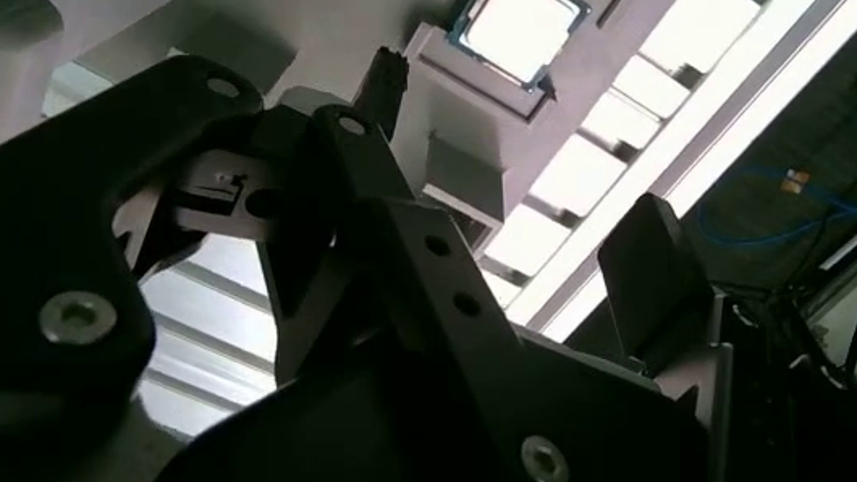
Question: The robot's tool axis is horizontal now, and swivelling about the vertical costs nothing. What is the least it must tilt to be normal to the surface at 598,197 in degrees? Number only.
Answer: 90

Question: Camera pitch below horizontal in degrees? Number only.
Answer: 52

